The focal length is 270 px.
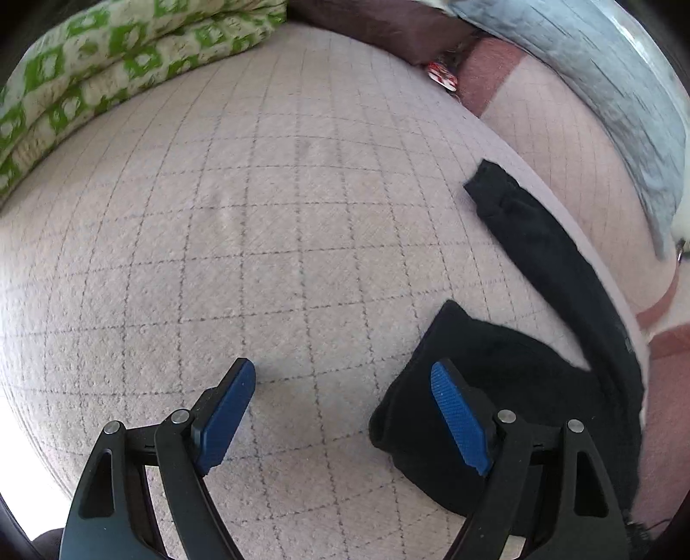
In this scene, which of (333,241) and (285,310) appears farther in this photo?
(333,241)

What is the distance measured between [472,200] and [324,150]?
5.84 inches

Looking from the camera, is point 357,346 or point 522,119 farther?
point 522,119

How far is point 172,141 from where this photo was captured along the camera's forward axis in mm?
156

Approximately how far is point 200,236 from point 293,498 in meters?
0.154

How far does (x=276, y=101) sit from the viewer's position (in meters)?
0.204

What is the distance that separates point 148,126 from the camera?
0.155 metres

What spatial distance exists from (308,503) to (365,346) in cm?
9.4

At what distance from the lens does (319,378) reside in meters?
0.132

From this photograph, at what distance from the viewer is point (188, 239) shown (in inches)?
5.35

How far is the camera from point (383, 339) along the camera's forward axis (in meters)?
0.150

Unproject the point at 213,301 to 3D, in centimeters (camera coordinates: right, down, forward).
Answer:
(-6.8, 0.7, 12.9)

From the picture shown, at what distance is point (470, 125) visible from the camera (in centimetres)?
31.8

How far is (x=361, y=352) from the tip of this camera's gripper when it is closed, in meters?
0.017

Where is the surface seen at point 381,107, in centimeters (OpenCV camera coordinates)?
(4.4, -20.7, 24.9)

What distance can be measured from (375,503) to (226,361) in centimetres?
11.3

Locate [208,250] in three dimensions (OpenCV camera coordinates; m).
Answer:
(-0.077, -0.022, 0.138)

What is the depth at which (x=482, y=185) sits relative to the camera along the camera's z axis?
0.241 metres

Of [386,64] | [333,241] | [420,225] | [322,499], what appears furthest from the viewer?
[386,64]

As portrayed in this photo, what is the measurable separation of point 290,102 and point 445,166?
168 millimetres

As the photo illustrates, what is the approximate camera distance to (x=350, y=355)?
14.1 cm

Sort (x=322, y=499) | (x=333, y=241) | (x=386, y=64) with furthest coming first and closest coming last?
1. (x=386, y=64)
2. (x=333, y=241)
3. (x=322, y=499)

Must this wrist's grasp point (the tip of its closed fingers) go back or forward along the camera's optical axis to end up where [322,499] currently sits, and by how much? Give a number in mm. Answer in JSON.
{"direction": "back", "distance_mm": 25}

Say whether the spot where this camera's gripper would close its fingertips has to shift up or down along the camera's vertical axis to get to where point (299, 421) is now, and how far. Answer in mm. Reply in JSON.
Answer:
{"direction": "down", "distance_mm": 32}

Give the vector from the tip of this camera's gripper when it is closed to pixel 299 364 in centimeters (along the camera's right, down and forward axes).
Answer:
(-2.2, 0.4, 0.1)

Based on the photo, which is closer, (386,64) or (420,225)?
(420,225)

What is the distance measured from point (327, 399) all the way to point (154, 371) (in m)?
0.092
